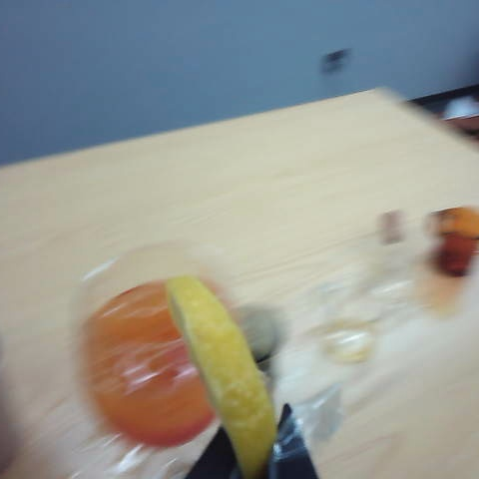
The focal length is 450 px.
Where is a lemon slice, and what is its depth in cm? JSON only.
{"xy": [221, 354], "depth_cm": 8.3}
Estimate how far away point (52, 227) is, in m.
0.532
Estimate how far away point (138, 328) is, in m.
0.214
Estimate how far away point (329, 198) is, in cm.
62.5
